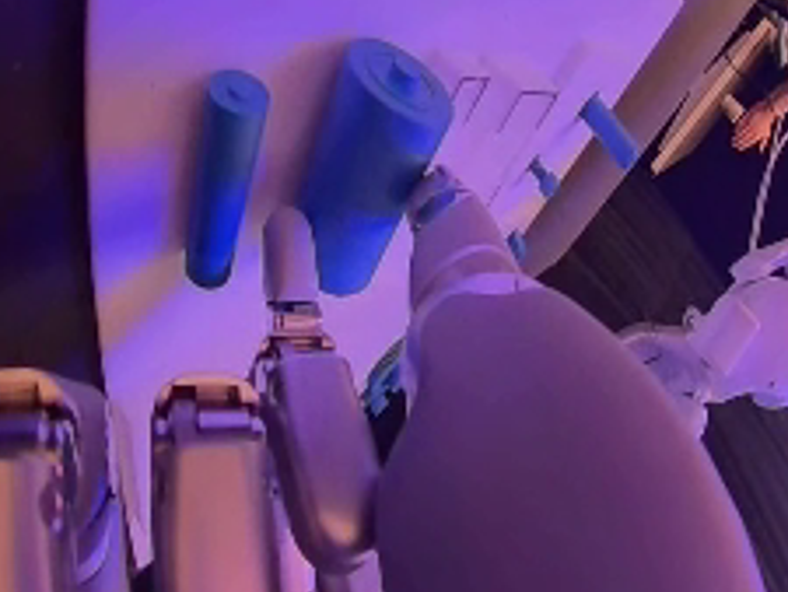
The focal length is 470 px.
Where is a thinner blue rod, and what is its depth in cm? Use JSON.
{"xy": [225, 173], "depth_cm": 9.9}
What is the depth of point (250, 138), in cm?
9.6
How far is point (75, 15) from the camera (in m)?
0.067
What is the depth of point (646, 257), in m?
1.835
